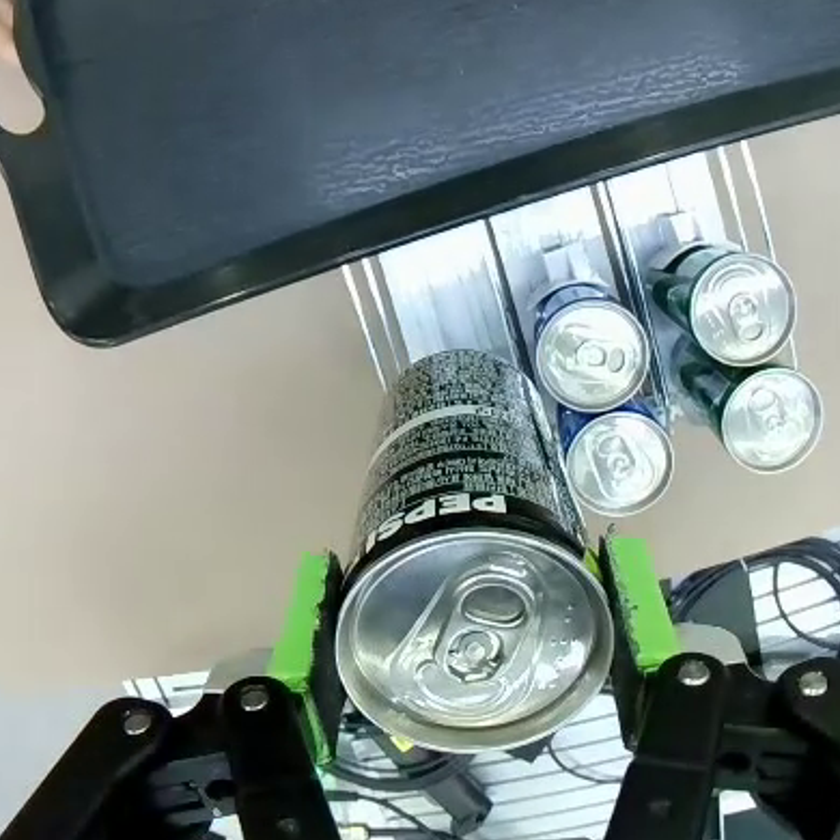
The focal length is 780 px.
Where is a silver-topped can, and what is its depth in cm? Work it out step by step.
Location: (589, 339)
Opposite edges: (535, 347), (649, 347)
Size in pixels = 649 - 535 = 114 px
True size: about 5.2 cm
Depth = focal length * true size / size in pixels = 780 * 5.2 / 114 = 35.6 cm
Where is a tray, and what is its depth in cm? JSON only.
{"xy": [306, 59], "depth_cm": 30.1}
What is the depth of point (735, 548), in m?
0.504
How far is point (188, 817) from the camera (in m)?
0.102
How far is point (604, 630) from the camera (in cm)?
12.7
